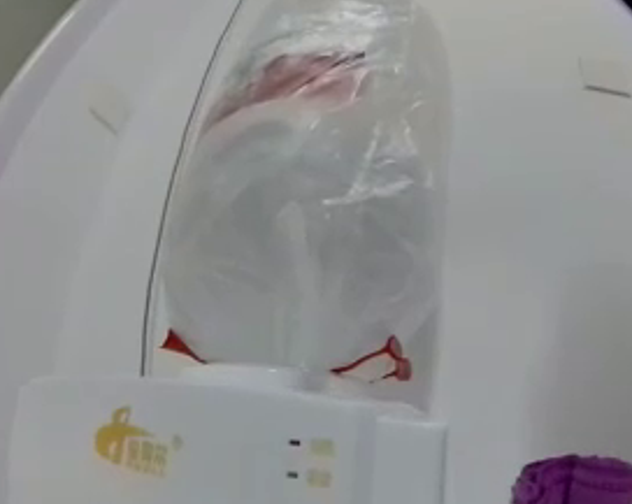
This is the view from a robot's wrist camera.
Give me the direct distance from the yellow logo at pixel x=135, y=447 to point x=570, y=500. Report lengths in inches.
=> 8 inches
Point x=375, y=87 or the yellow logo at pixel x=135, y=447: which one is nearer the camera?
=> The yellow logo at pixel x=135, y=447
In terms of depth, which comes first from the camera: point x=570, y=500 or point x=131, y=177?
=> Point x=570, y=500
Range to point x=242, y=135, in inches?
=> 11 inches
Is point x=173, y=233 less than 20 inches from the camera? Return a boolean.
=> True
what depth is point x=108, y=265 at
Report lengths in inches.
=> 26 inches
Camera distance of point x=533, y=182, in inches?
=> 18 inches
